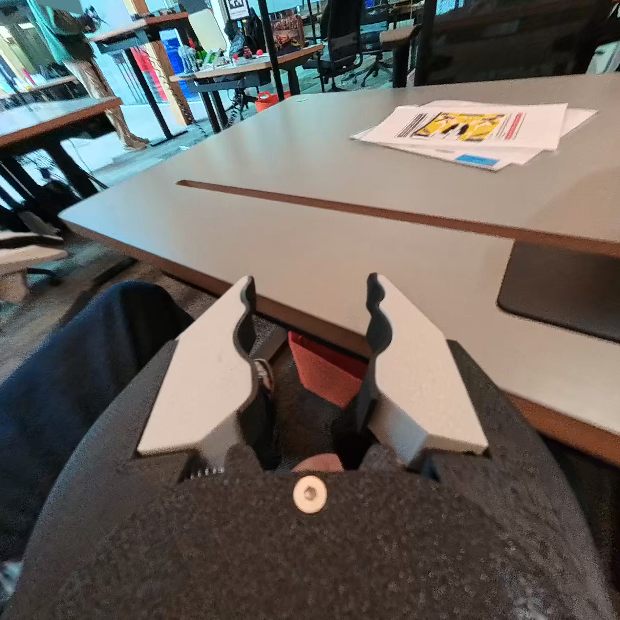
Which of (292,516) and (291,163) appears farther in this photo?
(291,163)

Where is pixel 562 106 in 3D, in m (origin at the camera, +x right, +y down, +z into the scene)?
(0.410, -0.331, 0.429)

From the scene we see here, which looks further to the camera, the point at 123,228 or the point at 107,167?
the point at 107,167

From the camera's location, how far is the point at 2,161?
68.87 inches

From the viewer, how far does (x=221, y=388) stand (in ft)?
0.248

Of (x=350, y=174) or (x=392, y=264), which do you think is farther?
(x=350, y=174)

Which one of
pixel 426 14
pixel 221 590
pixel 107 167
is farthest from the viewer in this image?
pixel 107 167

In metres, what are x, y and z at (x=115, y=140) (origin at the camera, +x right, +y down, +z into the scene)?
(-2.637, -2.310, 3.724)

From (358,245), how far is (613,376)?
8.29 inches

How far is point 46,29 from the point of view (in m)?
2.642

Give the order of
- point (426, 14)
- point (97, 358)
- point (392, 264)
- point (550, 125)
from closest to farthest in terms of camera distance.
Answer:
point (392, 264) → point (97, 358) → point (550, 125) → point (426, 14)

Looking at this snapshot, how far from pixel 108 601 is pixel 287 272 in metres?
0.251

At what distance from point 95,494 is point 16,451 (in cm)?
38.5

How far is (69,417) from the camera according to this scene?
12.54 inches

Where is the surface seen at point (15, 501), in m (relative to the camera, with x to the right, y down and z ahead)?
(-0.282, 0.183, 0.271)

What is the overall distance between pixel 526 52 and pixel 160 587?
1254mm

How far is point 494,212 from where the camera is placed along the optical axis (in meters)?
0.282

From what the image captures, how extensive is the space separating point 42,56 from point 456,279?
21.615 ft

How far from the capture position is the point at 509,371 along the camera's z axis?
17.2 cm

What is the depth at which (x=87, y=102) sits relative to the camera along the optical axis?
1.364m

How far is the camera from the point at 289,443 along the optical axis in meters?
0.830

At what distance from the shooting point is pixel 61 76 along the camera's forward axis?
3.976 meters

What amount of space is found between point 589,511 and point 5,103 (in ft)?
19.062
